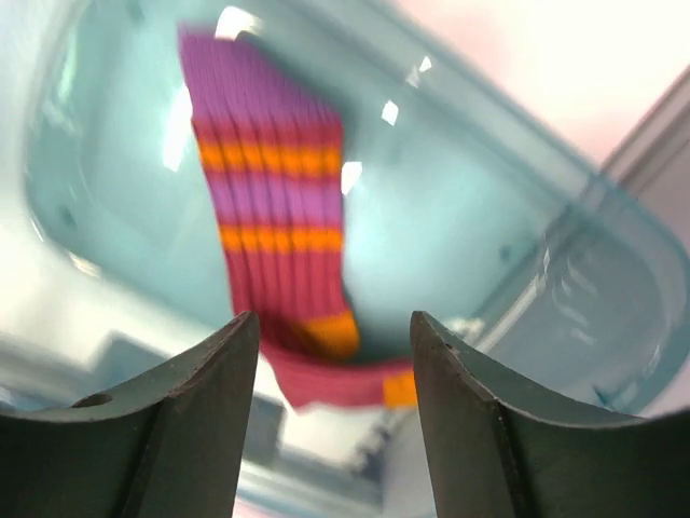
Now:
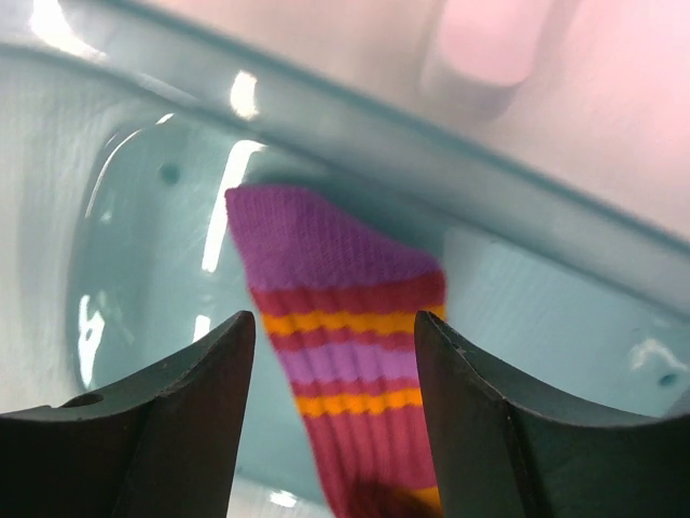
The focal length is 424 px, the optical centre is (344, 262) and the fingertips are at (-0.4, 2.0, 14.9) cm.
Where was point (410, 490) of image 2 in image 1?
[304, 326]
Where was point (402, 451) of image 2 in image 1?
[301, 289]
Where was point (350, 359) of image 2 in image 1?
[266, 195]
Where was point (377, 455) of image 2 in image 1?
[281, 291]
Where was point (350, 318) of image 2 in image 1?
[268, 156]
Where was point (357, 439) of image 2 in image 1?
[266, 273]
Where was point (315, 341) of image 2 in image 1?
[239, 175]
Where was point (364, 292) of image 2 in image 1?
[281, 134]
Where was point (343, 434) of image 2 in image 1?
[255, 262]
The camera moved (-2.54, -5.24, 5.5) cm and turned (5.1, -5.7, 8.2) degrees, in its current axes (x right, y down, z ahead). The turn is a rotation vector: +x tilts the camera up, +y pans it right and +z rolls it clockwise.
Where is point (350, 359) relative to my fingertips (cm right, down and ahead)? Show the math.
Match in image 1: (266, 195)
Lens distortion: small
Without the rotation = (266, 195) rotated by (-5.1, 5.7, -8.2) degrees = (303, 242)
Shift in y = 242 - 359 = -117 px
Pixels from centre = 242 - 262 = -20 px
Depth = (focal length * move down - pixels from centre * move ahead) / shift = (424 * (-5.24) - (-20) * 5.5) / (-117) = (-2221.76 - (-110)) / (-117) = -2111.76 / (-117) = 18.0 cm
Right of the camera = (x - centre x) * depth / focal length = (350 - 344) * 18.0 / 424 = 0.3 cm
Down from the camera = (y - centre y) * depth / focal length = (359 - 262) * 18.0 / 424 = 4.1 cm
Offset = (right, down, depth) - fingertips = (0.3, 4.1, 18.0) - (-0.4, 2.0, 14.9) = (0.7, 2.1, 3.1) cm
If I closed now, would that point be between the fingertips? no
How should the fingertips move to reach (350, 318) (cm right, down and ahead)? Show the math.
Match in image 1: (268, 156)
Lens distortion: small
Without the rotation = (268, 156) rotated by (-5.1, 5.7, -8.2) degrees = (301, 205)
Shift in y = 205 - 318 = -113 px
Pixels from centre = 205 - 262 = -57 px
Depth = (focal length * move down - pixels from centre * move ahead) / shift = (424 * (-5.24) - (-57) * 5.5) / (-113) = (-2221.76 - (-313.5)) / (-113) = -1908.26 / (-113) = 16.9 cm
Right of the camera = (x - centre x) * depth / focal length = (350 - 344) * 16.9 / 424 = 0.2 cm
Down from the camera = (y - centre y) * depth / focal length = (318 - 262) * 16.9 / 424 = 2.2 cm
Offset = (right, down, depth) - fingertips = (0.2, 2.2, 16.9) - (-0.4, 2.0, 14.9) = (0.6, 0.2, 2.0) cm
If I closed now, would that point be between the fingertips? maybe
